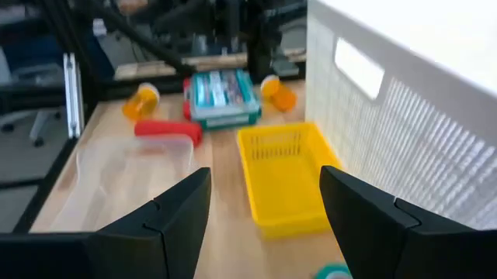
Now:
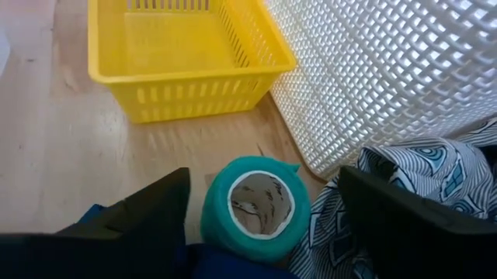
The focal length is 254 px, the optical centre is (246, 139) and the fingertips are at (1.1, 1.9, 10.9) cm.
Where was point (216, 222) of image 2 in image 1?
out of view
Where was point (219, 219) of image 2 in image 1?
out of view
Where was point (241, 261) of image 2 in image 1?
out of view
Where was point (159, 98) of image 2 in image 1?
[282, 228]
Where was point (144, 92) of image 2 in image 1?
[275, 227]
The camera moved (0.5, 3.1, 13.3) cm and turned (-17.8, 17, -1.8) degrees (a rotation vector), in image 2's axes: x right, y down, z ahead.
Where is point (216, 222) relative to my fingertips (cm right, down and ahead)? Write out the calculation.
Match in image 1: out of view, so can't triangulate
Depth ~ 10.1 cm
Right of the camera = (x - centre x) * depth / focal length = (216 - 246) * 10.1 / 254 = -1.2 cm
Down from the camera = (y - centre y) * depth / focal length = (222 - 139) * 10.1 / 254 = 3.3 cm
Offset = (right, down, depth) - fingertips = (-1.2, 3.3, 10.1) - (1.1, 1.9, 10.9) = (-2.3, 1.4, -0.8) cm
Between the fingers? maybe
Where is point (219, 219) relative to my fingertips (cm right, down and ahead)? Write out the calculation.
Match in image 1: out of view, so can't triangulate
Depth ~ 10.0 cm
Right of the camera = (x - centre x) * depth / focal length = (219 - 246) * 10.0 / 254 = -1.1 cm
Down from the camera = (y - centre y) * depth / focal length = (219 - 139) * 10.0 / 254 = 3.1 cm
Offset = (right, down, depth) - fingertips = (-1.1, 3.1, 10.0) - (1.1, 1.9, 10.9) = (-2.2, 1.2, -0.9) cm
Between the fingers? maybe
